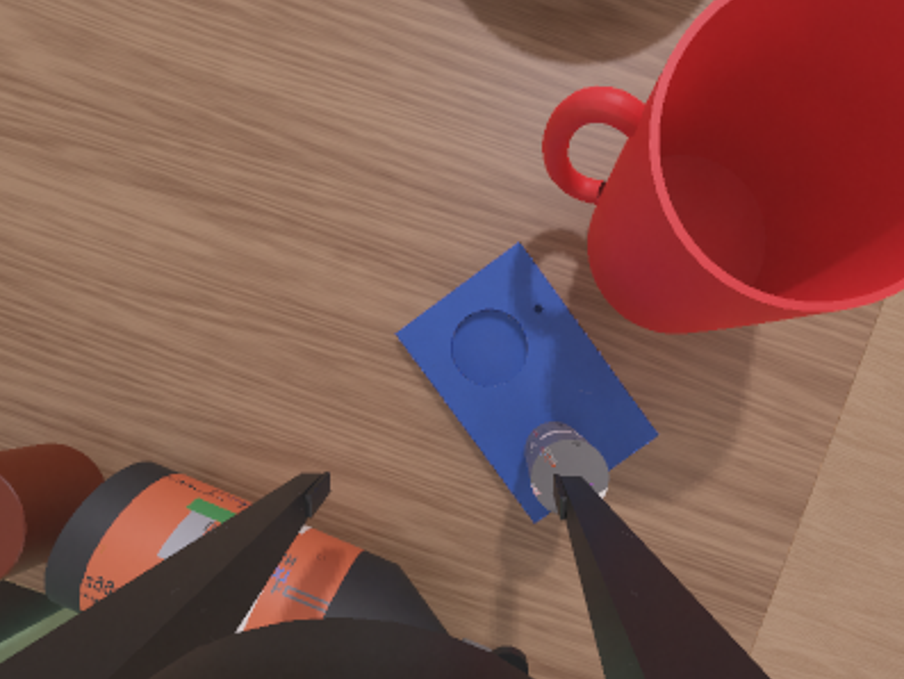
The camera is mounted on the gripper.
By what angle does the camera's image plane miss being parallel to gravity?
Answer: Approx. 84 degrees.
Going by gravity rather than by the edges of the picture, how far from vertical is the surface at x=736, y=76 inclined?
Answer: Approx. 1 degree.
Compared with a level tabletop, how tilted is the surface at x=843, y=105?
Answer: Approx. 90 degrees.
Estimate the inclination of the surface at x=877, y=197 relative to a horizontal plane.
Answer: Approx. 90 degrees.
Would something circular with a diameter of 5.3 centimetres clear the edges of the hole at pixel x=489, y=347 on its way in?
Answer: Nope.
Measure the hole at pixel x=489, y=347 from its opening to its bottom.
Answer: Approx. 0.6 centimetres.
